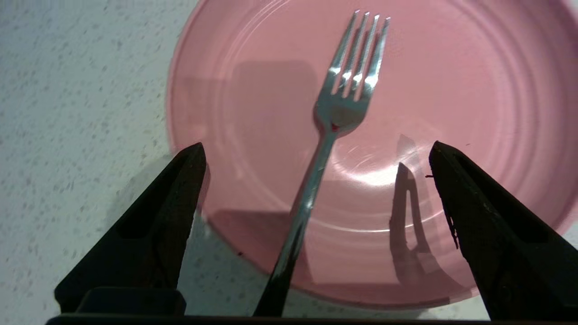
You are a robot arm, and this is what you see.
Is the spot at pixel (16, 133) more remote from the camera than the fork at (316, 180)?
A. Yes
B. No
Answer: A. Yes
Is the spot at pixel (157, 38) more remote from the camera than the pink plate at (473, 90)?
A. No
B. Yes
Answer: B. Yes
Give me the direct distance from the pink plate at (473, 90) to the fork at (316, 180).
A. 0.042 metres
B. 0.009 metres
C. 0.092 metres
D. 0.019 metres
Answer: C. 0.092 metres
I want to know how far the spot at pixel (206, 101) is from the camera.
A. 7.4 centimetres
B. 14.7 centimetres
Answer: B. 14.7 centimetres
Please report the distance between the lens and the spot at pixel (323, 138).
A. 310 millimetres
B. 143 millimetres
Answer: B. 143 millimetres
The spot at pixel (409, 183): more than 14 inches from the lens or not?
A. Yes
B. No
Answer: B. No
